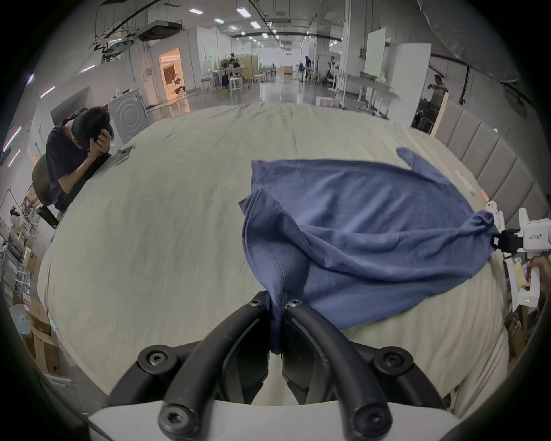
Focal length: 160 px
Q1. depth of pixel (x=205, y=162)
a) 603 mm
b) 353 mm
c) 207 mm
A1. b) 353 mm

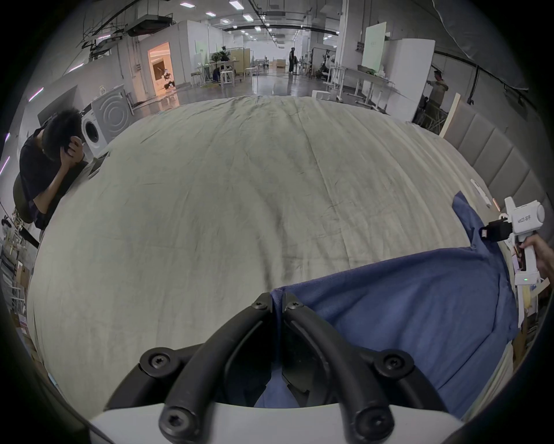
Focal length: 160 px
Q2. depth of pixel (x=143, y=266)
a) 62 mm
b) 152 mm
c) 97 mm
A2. b) 152 mm

